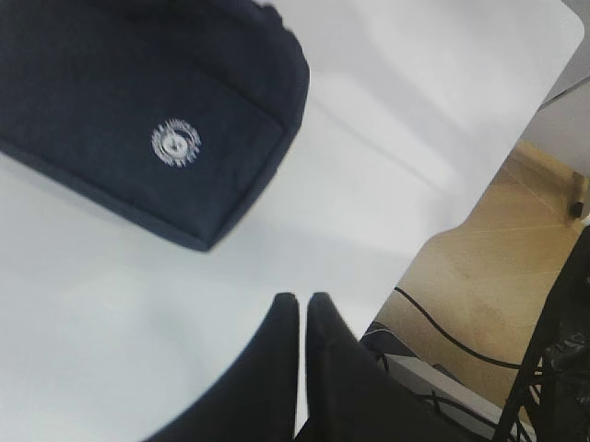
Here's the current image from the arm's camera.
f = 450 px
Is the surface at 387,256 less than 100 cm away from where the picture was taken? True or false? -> True
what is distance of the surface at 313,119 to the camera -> Approx. 51.3 cm
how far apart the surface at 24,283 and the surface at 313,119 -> Approx. 32.8 cm
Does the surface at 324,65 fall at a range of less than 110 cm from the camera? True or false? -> True
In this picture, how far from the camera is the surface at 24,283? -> Approx. 40.4 cm
